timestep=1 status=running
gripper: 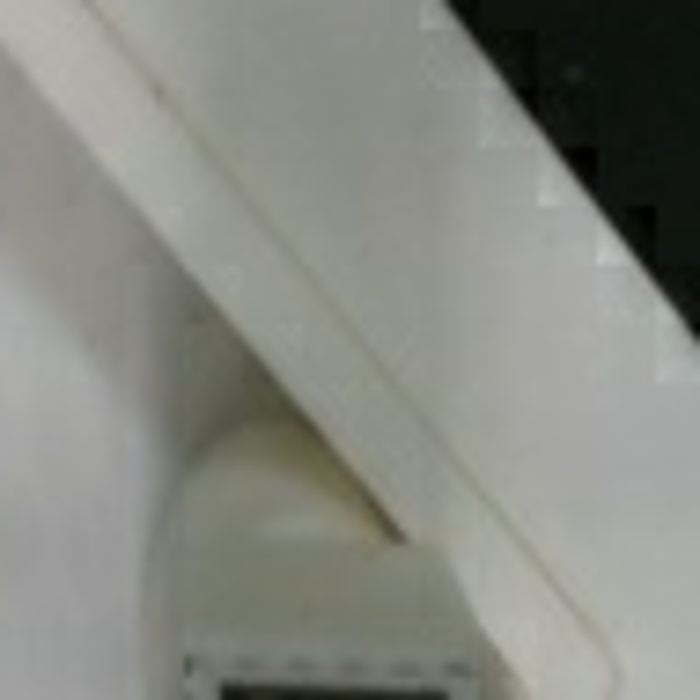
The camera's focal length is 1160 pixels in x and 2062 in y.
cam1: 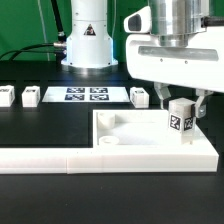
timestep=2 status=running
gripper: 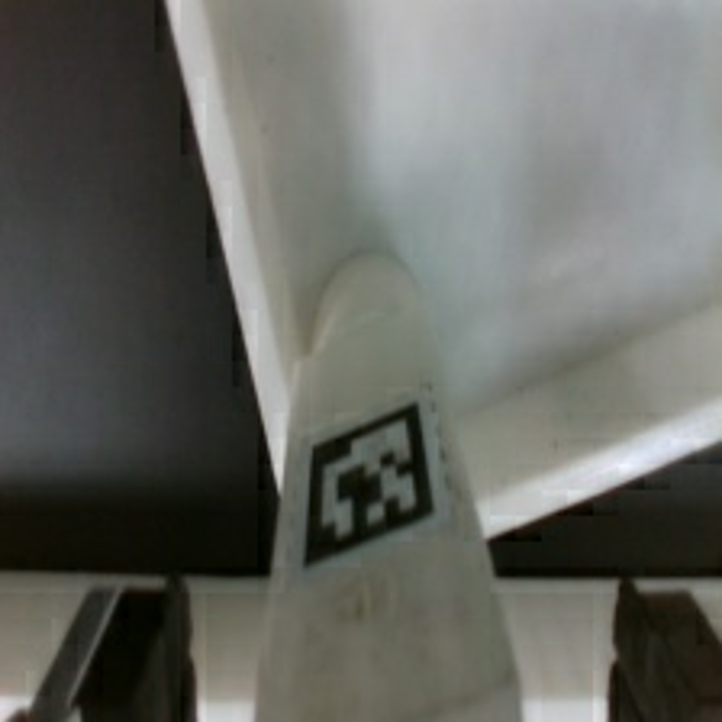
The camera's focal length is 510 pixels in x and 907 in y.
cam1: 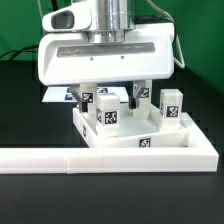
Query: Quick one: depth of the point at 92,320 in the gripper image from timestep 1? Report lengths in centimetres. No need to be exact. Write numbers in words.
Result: Fourteen centimetres
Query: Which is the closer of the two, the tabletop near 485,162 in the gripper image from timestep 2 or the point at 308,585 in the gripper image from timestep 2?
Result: The point at 308,585 in the gripper image from timestep 2
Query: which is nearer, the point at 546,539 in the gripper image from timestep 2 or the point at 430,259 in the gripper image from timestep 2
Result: The point at 430,259 in the gripper image from timestep 2
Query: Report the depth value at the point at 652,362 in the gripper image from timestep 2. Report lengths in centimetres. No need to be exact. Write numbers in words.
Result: Fourteen centimetres
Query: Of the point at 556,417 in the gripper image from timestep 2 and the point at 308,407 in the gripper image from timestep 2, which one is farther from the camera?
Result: The point at 556,417 in the gripper image from timestep 2
